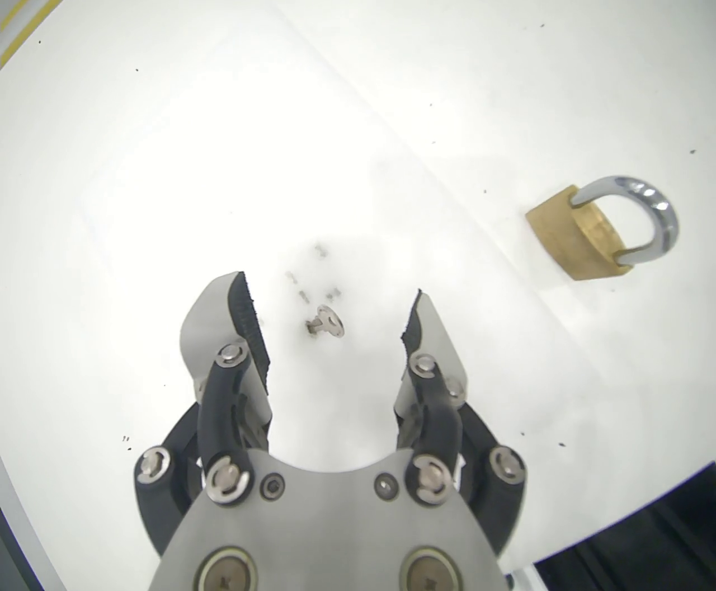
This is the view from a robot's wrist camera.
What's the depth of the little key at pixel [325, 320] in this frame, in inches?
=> Looks like 6 in.
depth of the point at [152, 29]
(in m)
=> Its depth is about 0.19 m.
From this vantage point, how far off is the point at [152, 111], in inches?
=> Looks like 7 in.
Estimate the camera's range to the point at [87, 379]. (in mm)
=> 198 mm from the camera.
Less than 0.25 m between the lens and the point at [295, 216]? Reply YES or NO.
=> YES
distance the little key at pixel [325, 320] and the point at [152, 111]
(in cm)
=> Just about 21 cm.
